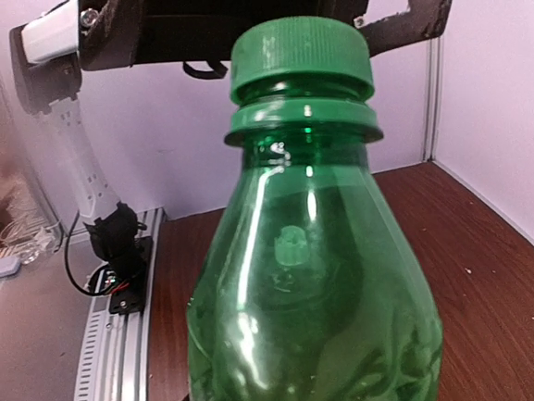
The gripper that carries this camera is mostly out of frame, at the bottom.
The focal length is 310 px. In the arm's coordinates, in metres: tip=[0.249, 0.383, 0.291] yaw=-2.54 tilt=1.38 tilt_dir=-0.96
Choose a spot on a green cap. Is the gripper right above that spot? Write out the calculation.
Green cap: at (311, 45)
Where the gripper would land: (305, 388)
Offset right in the image ≈ 0.009 m
Offset up in the image ≈ 0.023 m
Image right, in the arm's axes = (cos(yaw), sin(yaw)) = (cos(-2.54), sin(-2.54)) = (-0.824, -0.566)
Image up, in the arm's axes = (-sin(yaw), cos(yaw)) = (0.566, -0.824)
Move = offset right × image right + offset up × image up = 0.009 × (-0.824, -0.566) + 0.023 × (0.566, -0.824) = (0.006, -0.024) m
Target = tip + move = (0.249, 0.383) + (0.006, -0.024) = (0.255, 0.359) m
Length of the move = √(0.006² + (-0.024)²) = 0.025 m
Lined up (within 0.02 m)? 0.025 ≥ 0.02, so no
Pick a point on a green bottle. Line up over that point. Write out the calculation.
Green bottle: at (316, 329)
Where the gripper would land: (305, 388)
Offset right in the image ≈ 0.005 m
Offset up in the image ≈ -0.012 m (as if seen from straight overhead; perspective puts the point's pixel above the landing spot)
Image right, in the arm's axes = (cos(yaw), sin(yaw)) = (cos(-2.54), sin(-2.54)) = (-0.824, -0.566)
Image up, in the arm's axes = (-sin(yaw), cos(yaw)) = (0.566, -0.824)
Move = offset right × image right + offset up × image up = 0.005 × (-0.824, -0.566) + (-0.012) × (0.566, -0.824) = (-0.011, 0.007) m
Target = tip + move = (0.249, 0.383) + (-0.011, 0.007) = (0.238, 0.390) m
Length of the move = √((-0.011)² + 0.007²) = 0.013 m
Lined up already (within 0.02 m)? 0.013 < 0.02, so yes
